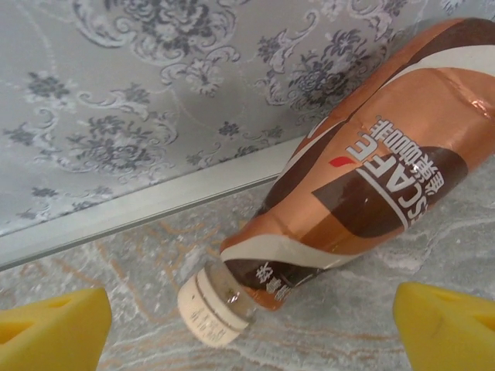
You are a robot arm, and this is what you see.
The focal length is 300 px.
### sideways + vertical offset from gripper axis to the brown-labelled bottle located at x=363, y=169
4.0 centimeters to the right; 3.2 centimeters up

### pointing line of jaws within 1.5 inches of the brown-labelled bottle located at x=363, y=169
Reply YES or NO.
NO

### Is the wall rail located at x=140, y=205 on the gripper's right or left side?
Left

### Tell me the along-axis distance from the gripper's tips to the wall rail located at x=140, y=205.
9.1 centimeters

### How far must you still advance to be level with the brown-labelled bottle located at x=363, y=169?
2.9 centimeters

